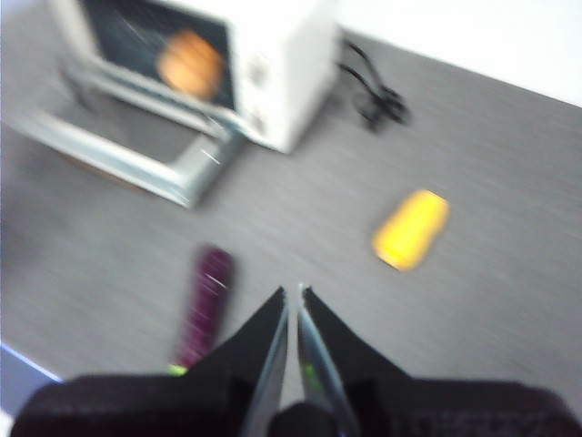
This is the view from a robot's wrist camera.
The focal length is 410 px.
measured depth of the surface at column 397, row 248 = 20 in.
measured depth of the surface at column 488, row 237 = 22 in.
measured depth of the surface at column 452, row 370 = 18 in.
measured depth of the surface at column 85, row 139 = 22 in.
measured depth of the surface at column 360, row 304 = 20 in.
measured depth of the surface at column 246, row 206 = 23 in.
